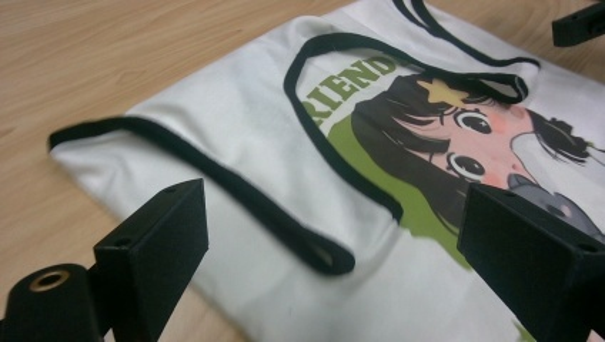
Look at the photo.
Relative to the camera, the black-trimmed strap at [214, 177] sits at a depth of 16 cm.
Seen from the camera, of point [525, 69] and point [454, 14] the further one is point [454, 14].
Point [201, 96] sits 19 cm from the camera.
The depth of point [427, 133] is 20 cm.
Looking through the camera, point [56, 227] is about 14 cm away.
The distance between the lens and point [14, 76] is 21 cm.
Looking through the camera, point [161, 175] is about 16 cm away.
